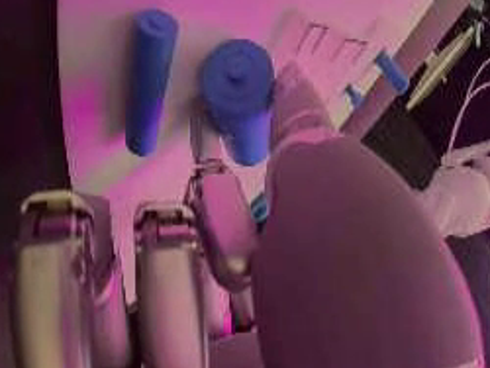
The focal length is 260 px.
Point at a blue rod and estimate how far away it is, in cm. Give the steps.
Position in the image: (147, 81)
Endpoints: (137, 155), (158, 10)
Apparent size = sqrt((158 - 137)^2 + (155 - 10)^2) = 147 px
Physical size: about 4.8 cm
Depth = focal length * physical size / apparent size = 260 * 4.8 / 147 = 8.5 cm
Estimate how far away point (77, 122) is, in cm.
8.5
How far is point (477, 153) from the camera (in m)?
0.350
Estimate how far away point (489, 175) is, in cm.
32.5
